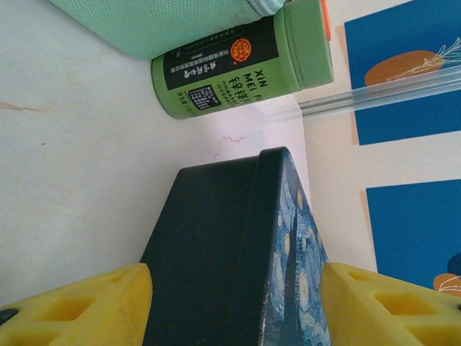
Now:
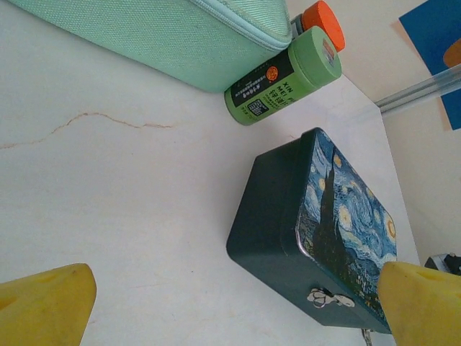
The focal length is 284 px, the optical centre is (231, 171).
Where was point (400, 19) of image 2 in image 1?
[345, 24]
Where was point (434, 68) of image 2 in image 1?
[356, 82]
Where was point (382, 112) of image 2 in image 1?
[304, 115]
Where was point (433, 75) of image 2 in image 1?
[352, 89]
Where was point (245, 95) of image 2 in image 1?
[187, 74]
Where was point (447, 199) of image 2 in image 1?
[346, 209]
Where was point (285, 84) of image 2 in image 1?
[259, 73]
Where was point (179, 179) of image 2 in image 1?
[45, 225]
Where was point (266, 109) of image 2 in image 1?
[218, 103]
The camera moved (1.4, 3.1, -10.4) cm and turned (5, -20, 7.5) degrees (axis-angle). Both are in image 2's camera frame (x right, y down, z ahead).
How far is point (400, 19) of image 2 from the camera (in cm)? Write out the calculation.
Match in image 1: (345, 24)
Lens distortion: small
Corrected for the turn = (345, 24) rotated by (-5, 20, -7.5) degrees = (450, 3)
Disparity in x = 450 - 400 = 50 px
Pixels from centre = 450 - 231 = 219 px
Depth = (focal length * move right - pixels from centre * move ahead) / disparity = (284 * 1.4 - 219 * (-10.4)) / 50 = (397.6 - (-2277.6)) / 50 = 2675.2 / 50 = 53.5 cm
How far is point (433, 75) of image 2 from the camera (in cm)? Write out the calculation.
Match in image 1: (352, 89)
Lens distortion: small
Corrected for the turn = (352, 89) rotated by (-5, 20, -7.5) degrees = (476, 73)
Disparity in x = 476 - 433 = 43 px
Pixels from centre = 476 - 231 = 245 px
Depth = (focal length * move right - pixels from centre * move ahead) / disparity = (284 * 1.4 - 245 * (-10.4)) / 43 = (397.6 - (-2548)) / 43 = 2945.6 / 43 = 68.5 cm
